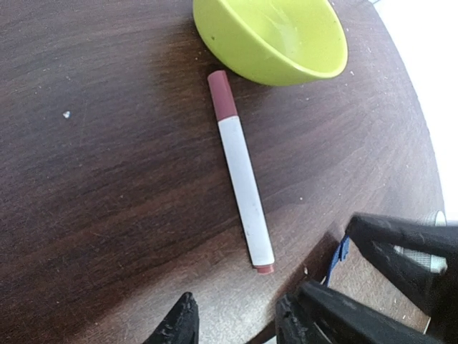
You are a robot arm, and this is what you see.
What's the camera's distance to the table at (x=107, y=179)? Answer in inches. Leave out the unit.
4.1
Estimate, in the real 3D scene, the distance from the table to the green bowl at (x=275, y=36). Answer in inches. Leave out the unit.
6.2
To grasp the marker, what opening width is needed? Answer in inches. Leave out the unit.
0.5
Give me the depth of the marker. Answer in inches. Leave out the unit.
5.4
